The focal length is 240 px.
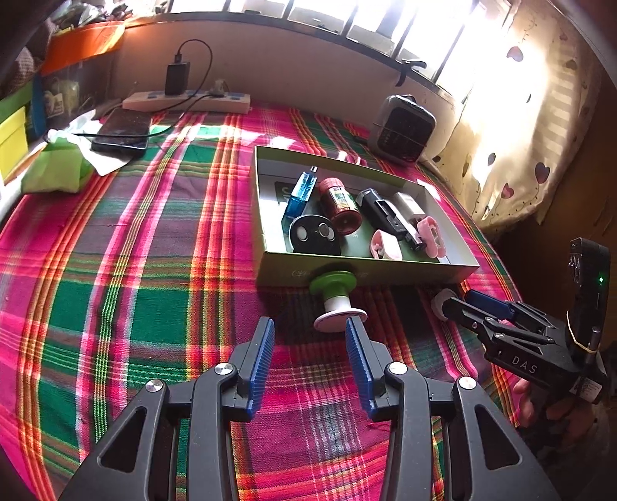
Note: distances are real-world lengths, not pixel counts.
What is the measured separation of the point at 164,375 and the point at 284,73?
1.904 ft

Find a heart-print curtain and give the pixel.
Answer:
[513, 127]

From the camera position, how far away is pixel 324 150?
34.9 cm

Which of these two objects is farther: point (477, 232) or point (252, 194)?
point (477, 232)

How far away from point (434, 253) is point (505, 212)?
519mm

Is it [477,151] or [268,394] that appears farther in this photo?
[477,151]

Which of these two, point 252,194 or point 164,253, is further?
point 252,194

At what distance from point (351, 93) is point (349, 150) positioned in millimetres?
225

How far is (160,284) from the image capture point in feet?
0.448

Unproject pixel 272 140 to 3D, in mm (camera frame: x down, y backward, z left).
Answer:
(-176, -310, 51)

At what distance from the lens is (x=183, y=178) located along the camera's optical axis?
0.676 ft

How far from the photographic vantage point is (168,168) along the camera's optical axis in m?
0.207

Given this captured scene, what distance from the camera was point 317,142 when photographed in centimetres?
36.7

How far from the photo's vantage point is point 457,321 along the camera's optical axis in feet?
0.569

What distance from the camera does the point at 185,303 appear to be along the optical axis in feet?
0.447

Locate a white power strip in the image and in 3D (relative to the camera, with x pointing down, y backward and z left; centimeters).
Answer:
[185,101], at (-28.6, -30.9, 21.7)

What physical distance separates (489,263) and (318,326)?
1.158 feet

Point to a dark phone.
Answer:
(122,129)

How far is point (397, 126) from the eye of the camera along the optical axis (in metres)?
0.372

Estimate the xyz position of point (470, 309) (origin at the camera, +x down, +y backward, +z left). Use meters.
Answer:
(0.041, -0.167, -0.140)
